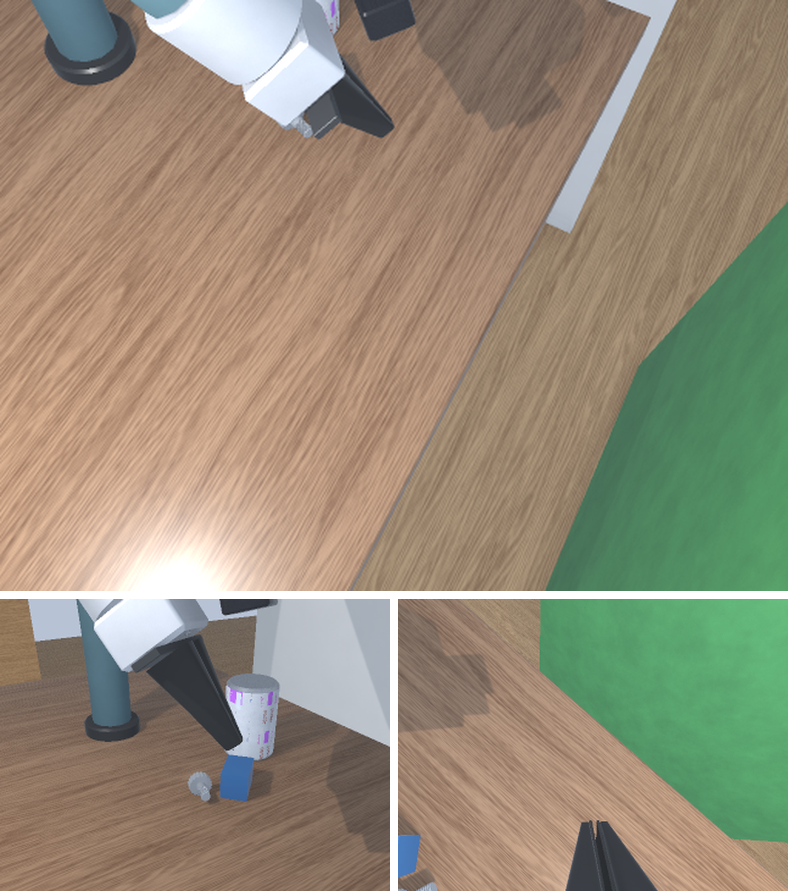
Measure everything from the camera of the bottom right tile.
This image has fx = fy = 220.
Operator: Where along the depth axis is point x=496, y=844, counting from the camera? Roughly is fine. Don't use digits.
Robot: Twenty centimetres.
Operator: What's the camera depth reading for point x=786, y=875? Roughly is fine. Don't use digits.
Robot: One hundred eighteen centimetres.
Operator: Identify the one closer to the camera: point x=459, y=763 or point x=505, y=699.
Robot: Point x=459, y=763.
Operator: How much distance separates the camera from point x=662, y=802? Roughly is fine. Don't use digits.
Robot: Twenty-six centimetres.
Operator: Point x=580, y=738 is how far from the camera? Roughly is fine. Don't use digits.
Robot: Twenty-seven centimetres.
